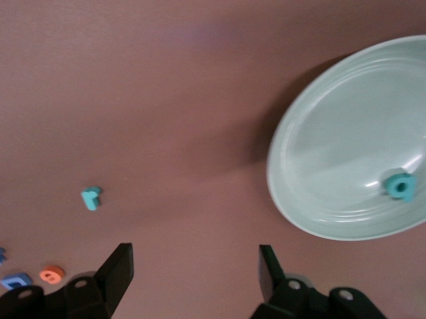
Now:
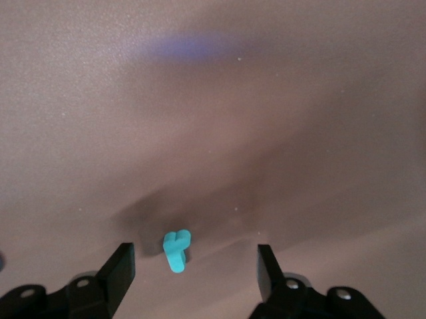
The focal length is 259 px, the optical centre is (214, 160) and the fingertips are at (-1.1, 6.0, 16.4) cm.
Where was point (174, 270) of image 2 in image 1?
[89, 208]
